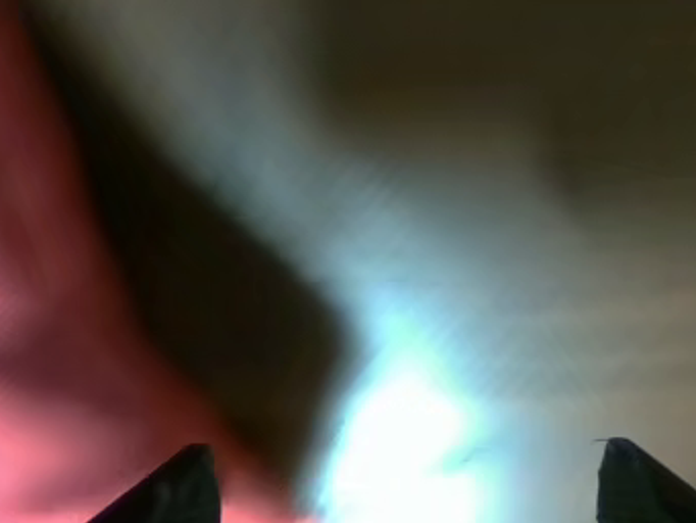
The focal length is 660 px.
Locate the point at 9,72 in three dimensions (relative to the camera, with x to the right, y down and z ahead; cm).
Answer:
(-6.2, -3.5, 12.6)

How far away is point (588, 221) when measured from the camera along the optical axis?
0.13m

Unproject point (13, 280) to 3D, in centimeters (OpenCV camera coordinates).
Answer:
(-6.6, 0.4, 13.7)

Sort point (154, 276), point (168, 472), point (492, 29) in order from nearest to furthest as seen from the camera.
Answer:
point (168, 472), point (492, 29), point (154, 276)

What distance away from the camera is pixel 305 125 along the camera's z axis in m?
0.13

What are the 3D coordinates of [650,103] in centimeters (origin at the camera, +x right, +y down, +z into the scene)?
(5.7, -3.0, 12.0)

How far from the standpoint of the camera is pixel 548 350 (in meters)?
0.14

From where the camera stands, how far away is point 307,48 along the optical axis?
4.80 inches

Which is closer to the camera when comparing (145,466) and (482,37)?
(482,37)

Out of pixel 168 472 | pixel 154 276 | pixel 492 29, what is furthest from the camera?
pixel 154 276

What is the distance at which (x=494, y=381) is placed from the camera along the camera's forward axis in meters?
0.14

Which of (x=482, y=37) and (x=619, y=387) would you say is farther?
(x=619, y=387)

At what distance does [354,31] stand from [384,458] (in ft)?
0.30

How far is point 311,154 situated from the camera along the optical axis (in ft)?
0.42

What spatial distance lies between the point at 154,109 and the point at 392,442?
8.5cm

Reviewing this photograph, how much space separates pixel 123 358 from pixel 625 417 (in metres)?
0.11

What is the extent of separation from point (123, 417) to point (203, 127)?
0.211 ft

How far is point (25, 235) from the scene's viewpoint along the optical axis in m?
0.13

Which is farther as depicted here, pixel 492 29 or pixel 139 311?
pixel 139 311

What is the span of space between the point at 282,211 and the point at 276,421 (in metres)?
0.05

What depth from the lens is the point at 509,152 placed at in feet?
0.41

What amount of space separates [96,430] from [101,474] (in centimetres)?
1.1

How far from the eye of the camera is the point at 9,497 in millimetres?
151
